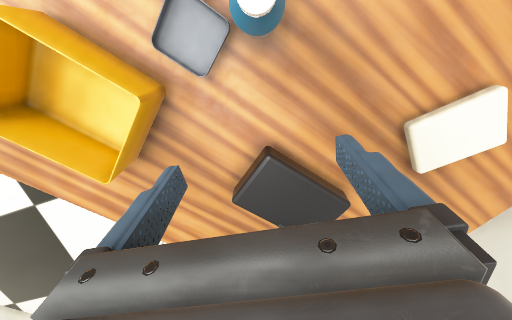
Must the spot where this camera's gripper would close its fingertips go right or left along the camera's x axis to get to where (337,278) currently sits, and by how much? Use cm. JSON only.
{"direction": "right", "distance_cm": 1.8}

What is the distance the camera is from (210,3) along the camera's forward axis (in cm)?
32.9

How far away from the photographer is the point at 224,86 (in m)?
0.387

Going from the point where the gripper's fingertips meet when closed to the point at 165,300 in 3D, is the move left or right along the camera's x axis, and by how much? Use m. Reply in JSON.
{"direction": "left", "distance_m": 0.023}

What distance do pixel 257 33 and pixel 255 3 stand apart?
6.5cm

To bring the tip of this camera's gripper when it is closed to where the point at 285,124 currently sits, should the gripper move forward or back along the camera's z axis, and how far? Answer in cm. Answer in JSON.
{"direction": "forward", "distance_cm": 26.6}

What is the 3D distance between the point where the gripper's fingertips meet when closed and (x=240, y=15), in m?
0.177

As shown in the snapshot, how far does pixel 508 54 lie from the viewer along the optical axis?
1.167 ft

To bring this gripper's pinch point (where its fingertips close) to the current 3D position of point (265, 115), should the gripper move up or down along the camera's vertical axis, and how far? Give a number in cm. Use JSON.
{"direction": "up", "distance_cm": 8.8}

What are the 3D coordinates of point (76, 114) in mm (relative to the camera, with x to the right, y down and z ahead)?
(-349, -88, 412)

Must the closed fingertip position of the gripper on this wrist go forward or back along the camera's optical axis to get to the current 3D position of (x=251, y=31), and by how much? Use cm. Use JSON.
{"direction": "forward", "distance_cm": 9.7}

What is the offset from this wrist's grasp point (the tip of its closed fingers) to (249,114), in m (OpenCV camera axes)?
(-0.013, -0.090, 0.257)

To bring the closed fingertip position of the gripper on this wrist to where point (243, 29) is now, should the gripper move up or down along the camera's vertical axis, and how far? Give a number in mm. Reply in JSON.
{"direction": "up", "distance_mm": 157}

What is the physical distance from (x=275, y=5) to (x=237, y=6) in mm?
40

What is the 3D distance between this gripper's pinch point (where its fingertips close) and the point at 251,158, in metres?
0.302

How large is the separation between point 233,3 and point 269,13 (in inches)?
1.68

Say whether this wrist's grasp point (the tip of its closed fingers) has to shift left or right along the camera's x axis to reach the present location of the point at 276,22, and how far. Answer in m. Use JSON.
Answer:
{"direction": "right", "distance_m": 0.023}

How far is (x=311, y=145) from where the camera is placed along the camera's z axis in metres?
0.439

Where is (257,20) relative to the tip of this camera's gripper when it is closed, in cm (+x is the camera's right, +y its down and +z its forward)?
(0.1, -15.0, 7.3)

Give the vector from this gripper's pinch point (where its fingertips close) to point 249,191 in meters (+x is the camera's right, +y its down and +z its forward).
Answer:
(-0.013, 0.061, 0.275)
